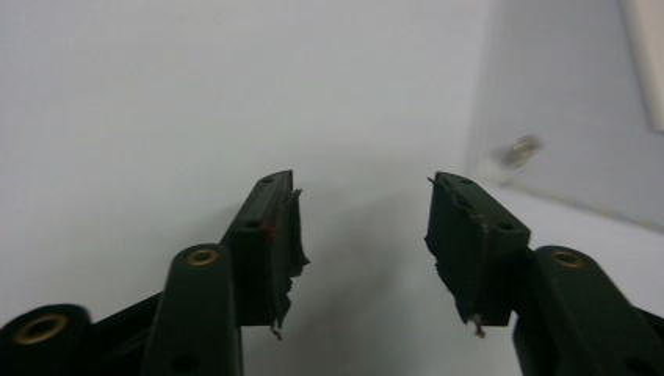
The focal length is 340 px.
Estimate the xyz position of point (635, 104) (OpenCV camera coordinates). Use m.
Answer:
(0.175, -0.049, 0.195)

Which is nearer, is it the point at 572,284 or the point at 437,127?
the point at 572,284

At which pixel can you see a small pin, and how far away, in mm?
(519, 146), 175 mm

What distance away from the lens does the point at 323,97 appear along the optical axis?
0.613 ft

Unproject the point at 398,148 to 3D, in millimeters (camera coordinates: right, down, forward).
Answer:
(34, -21, 176)

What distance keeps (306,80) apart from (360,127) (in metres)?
0.043

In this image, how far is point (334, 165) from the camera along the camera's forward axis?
0.171m

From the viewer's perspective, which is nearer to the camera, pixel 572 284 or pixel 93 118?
pixel 572 284

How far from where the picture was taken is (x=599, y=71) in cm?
20.4

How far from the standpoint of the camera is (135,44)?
0.201m

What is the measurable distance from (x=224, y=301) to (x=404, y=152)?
133 mm

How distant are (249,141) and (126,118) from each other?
6.8 cm

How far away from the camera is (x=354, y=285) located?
0.149 meters

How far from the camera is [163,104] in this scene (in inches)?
7.18

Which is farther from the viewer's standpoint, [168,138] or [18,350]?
[168,138]

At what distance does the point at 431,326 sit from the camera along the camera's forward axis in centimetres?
14.4

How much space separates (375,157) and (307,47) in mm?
83

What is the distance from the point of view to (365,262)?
153mm
